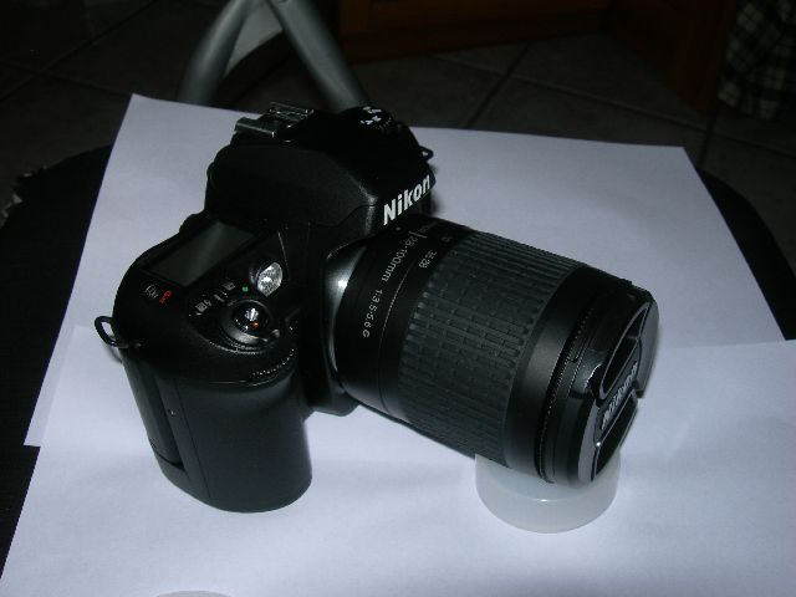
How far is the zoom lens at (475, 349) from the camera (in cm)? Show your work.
Opposite edges: (341, 296), (641, 396)
Actual span ≈ 10.2 cm
Span in pixels = √((641 − 341)² + (396 − 296)²) = 316 px
Focal length ≈ 870 px
Depth = focal length × actual span ÷ span in pixels = 870 × 10.2 ÷ 316 = 28.1 cm
